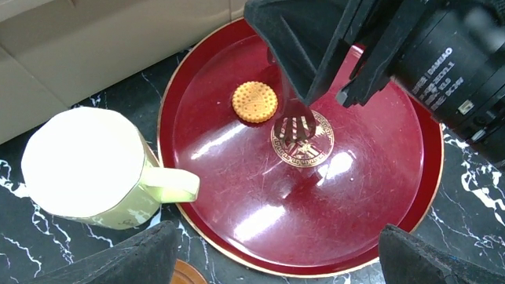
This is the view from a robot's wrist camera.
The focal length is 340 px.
**Question:** right or left: which way should the pale-yellow mug be moved, in this photo, to come into line with the gripper?
**Answer:** right

**Question:** Which way across the photo must the glossy round disc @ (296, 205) be dragged so that it reaches the pale-yellow mug? Answer right or left.
**Answer:** left

**Question:** Can you tell me whether moving the gripper 3 inches forward would leave its fingertips short of the glossy round disc? True or false?
**Answer:** true

**Question:** Which way, closer to the camera or farther from it, must the pale-yellow mug be carried to arrive at the glossy round disc?
**Answer:** farther

